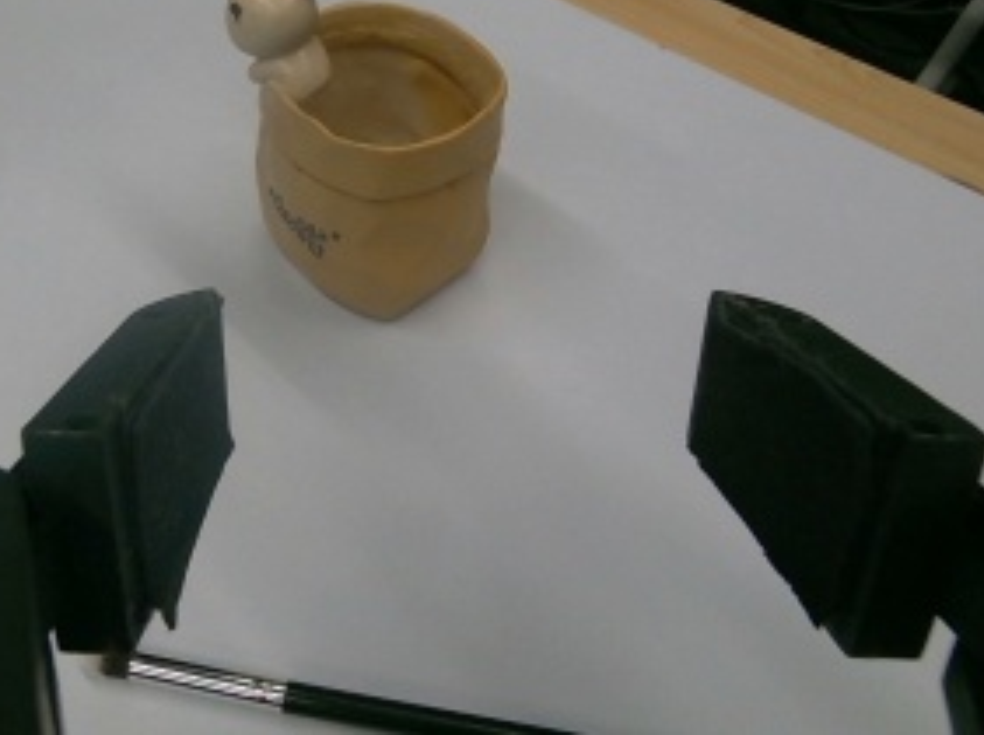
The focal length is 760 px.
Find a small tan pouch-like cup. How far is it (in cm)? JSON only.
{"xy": [376, 152], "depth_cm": 20.7}
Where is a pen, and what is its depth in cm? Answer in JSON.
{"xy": [309, 701], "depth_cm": 18.7}
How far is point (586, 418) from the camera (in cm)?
24.3
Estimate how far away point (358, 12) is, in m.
0.251
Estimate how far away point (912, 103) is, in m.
0.385
